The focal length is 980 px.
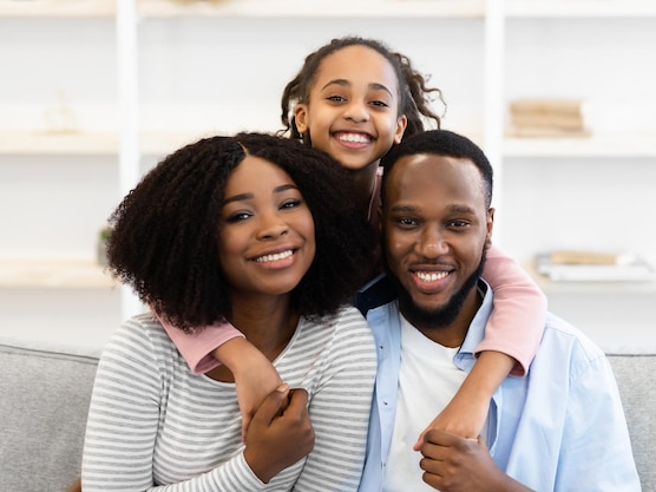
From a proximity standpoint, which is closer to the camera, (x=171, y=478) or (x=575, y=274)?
(x=171, y=478)

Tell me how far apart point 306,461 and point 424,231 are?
1.34 feet

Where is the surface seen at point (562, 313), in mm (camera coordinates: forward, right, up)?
(3517, 845, -243)

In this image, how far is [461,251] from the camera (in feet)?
5.04

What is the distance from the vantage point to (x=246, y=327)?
156cm

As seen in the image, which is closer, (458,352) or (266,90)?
(458,352)

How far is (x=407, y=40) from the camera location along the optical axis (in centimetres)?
341

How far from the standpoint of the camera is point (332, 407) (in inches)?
60.2

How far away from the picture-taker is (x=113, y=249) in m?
1.51

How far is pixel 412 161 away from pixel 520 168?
1973mm

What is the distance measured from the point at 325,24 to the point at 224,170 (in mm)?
2087

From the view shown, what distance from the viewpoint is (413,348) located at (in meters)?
1.63

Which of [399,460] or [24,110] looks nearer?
[399,460]

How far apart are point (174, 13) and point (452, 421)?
2.09 meters

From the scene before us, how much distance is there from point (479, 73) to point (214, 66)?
939 millimetres

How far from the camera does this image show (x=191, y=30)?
3462 millimetres

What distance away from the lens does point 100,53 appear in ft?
11.5

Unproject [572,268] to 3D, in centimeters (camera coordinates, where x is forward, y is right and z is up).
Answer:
(322, 81, -7)

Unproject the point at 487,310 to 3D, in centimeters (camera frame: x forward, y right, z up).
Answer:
(165, 27, -11)

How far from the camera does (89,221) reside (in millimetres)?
3587

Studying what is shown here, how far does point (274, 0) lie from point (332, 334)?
1.80m
